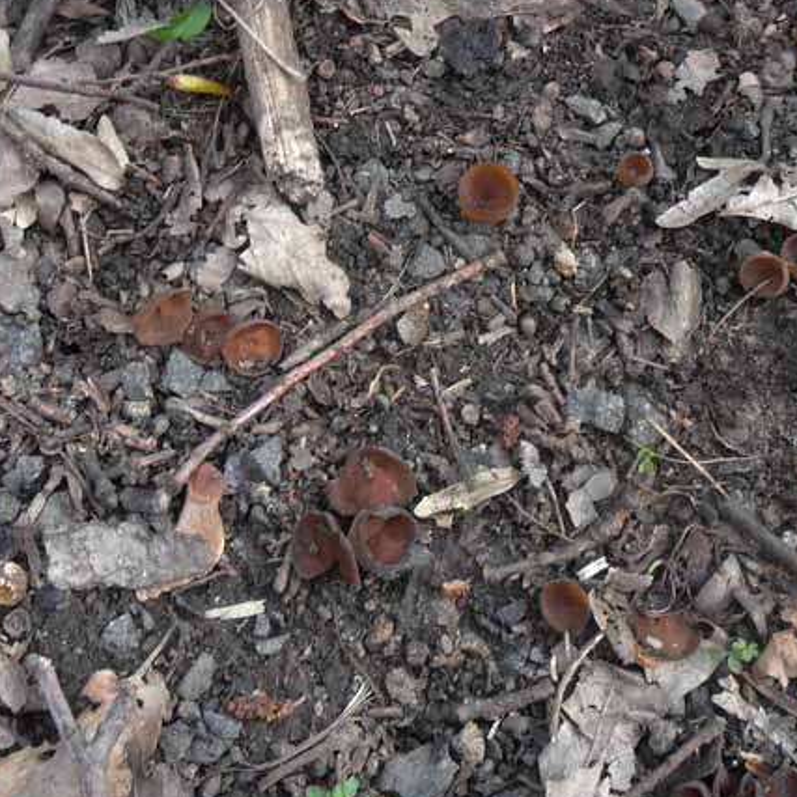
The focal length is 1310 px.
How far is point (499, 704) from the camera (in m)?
0.468
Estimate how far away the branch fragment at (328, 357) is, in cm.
49.2
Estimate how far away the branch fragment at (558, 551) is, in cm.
46.5
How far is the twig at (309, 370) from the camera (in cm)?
49.2
